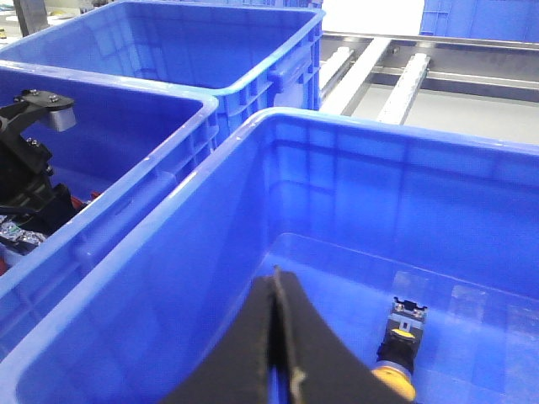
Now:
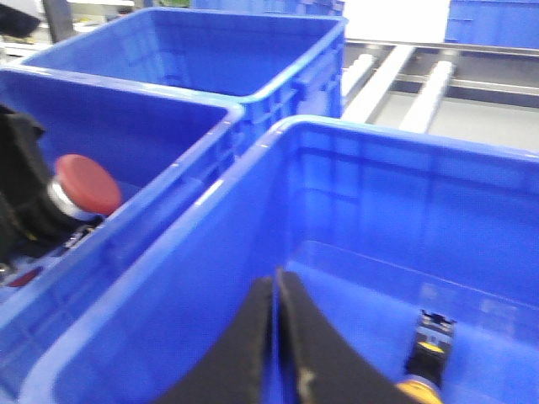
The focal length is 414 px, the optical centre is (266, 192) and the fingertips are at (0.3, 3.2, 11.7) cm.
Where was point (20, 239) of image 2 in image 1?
out of view
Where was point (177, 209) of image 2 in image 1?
[149, 204]
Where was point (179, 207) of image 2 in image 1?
[152, 201]
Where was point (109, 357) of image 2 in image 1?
[77, 355]
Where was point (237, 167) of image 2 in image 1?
[210, 160]
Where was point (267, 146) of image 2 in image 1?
[241, 138]
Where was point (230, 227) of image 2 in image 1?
[204, 221]
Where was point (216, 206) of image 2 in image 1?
[189, 199]
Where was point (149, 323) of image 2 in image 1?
[121, 320]
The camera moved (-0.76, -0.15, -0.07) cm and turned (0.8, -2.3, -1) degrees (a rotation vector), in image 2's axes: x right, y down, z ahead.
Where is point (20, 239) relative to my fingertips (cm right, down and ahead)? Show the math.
Match in image 1: out of view, so can't triangulate
Depth ~ 21.8 cm
Right of the camera ~ -12.8 cm
Down from the camera ~ 2.5 cm
Offset = (right, down, depth) - fingertips = (-12.8, 2.5, 21.8) - (0.3, 3.2, 11.7) = (-13.1, -0.7, 10.1) cm
Would closing now pinch that exact spot? no
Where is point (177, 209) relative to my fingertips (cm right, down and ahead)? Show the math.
Match in image 1: (149, 204)
Lens distortion: small, but there's too little parallax to triangulate reliably
Depth ~ 34.7 cm
Right of the camera = (x - centre x) * depth / focal length = (177 - 266) * 34.7 / 414 = -7.5 cm
Down from the camera = (y - centre y) * depth / focal length = (209 - 192) * 34.7 / 414 = 1.4 cm
Offset = (right, down, depth) - fingertips = (-7.5, 1.4, 34.7) - (0.3, 3.2, 11.7) = (-7.8, -1.8, 23.0) cm
Would closing now pinch that exact spot? no
